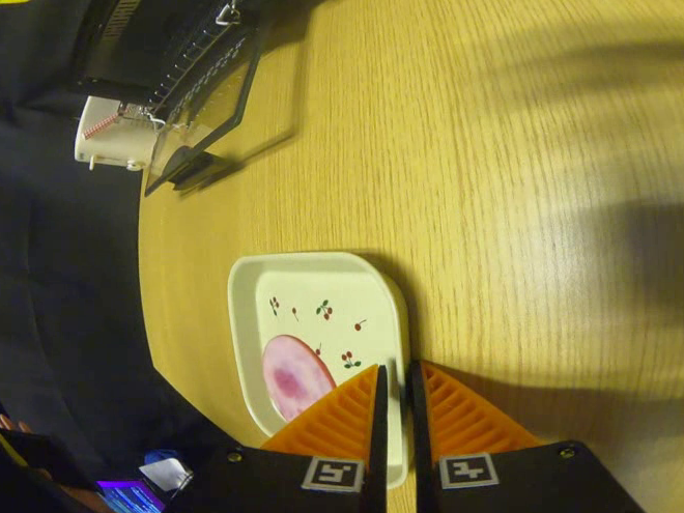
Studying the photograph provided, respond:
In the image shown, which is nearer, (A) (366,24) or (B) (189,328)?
(A) (366,24)

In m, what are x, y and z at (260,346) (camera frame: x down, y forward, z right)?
(0.072, 0.224, -0.059)

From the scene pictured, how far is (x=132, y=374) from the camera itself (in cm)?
75.0

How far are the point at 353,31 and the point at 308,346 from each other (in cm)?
22.6

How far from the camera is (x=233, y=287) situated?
215 millimetres

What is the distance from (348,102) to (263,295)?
149 mm

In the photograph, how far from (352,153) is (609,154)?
0.12m

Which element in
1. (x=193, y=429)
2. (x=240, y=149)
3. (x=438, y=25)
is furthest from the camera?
(x=193, y=429)

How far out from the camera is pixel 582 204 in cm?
9.1

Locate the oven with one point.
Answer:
(195,5)

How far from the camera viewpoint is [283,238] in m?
0.21

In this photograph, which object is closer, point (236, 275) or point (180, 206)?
point (236, 275)

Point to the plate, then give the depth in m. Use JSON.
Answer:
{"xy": [315, 337], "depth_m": 0.185}

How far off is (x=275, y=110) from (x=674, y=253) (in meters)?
0.26

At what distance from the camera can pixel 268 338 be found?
8.57 inches

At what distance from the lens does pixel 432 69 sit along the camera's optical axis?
131 millimetres

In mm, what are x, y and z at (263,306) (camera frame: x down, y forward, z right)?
(39, 220, -54)

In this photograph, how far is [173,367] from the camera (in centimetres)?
45.1

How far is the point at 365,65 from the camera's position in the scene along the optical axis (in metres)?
0.16
